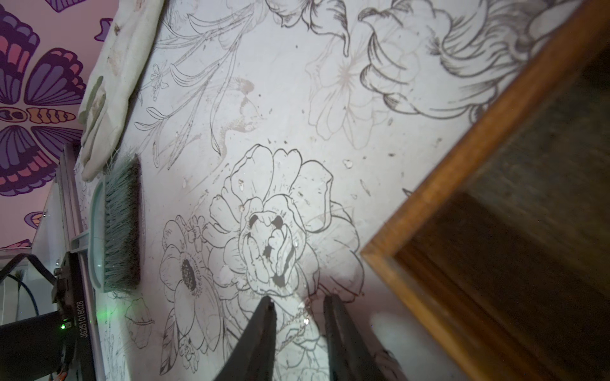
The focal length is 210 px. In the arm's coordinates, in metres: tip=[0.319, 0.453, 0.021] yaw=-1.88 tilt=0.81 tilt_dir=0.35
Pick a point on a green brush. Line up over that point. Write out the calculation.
Green brush: pixel (111, 238)
Spot straight below the gripper: (312, 301)
Gap right in the image: about -0.236 m
Gap up in the image: about 0.016 m
Image right, in the arm's axes = (cos(yaw), sin(yaw)) = (cos(-1.88), sin(-1.88)) = (-0.304, -0.953)
Image up, in the arm's axes = (-sin(yaw), cos(yaw)) = (0.953, -0.304)
Move = gap right * image right + gap up * image up = -0.236 * (-0.304, -0.953) + 0.016 * (0.953, -0.304) = (0.087, 0.220) m
New position = tip + move = (0.319, 0.453) + (0.087, 0.220) = (0.406, 0.673) m
Distance to move = sqrt(0.087^2 + 0.220^2) = 0.237 m
Lined up to begin with (within 0.02 m)? 0.237 >= 0.02, so no
